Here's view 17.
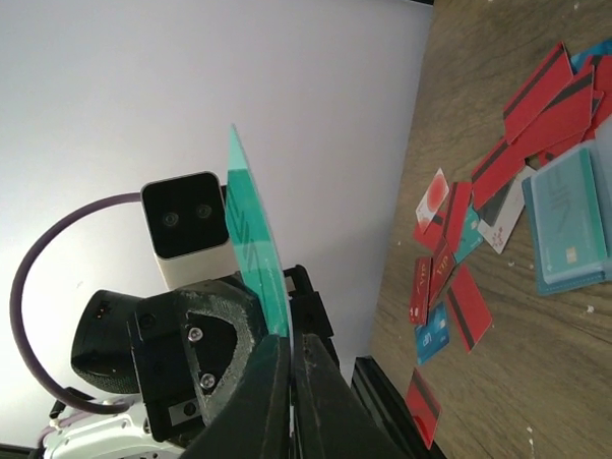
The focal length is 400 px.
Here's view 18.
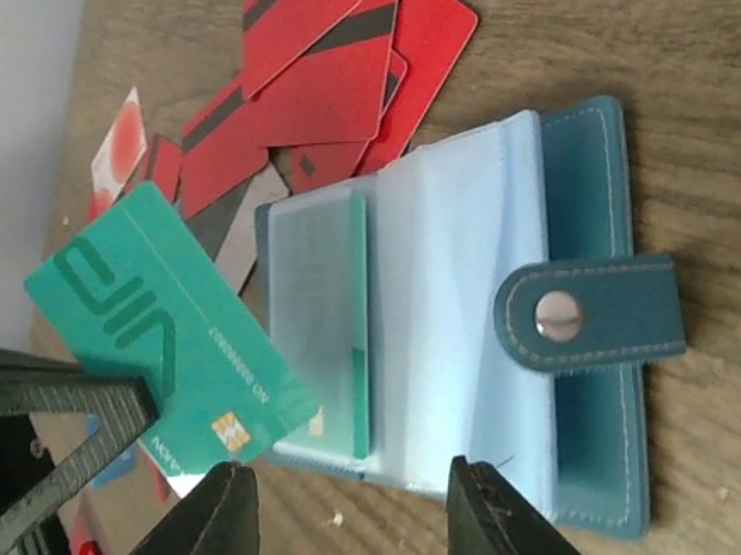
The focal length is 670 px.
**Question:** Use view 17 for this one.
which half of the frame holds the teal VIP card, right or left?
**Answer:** right

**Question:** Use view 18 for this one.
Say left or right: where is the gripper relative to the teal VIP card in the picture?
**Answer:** right

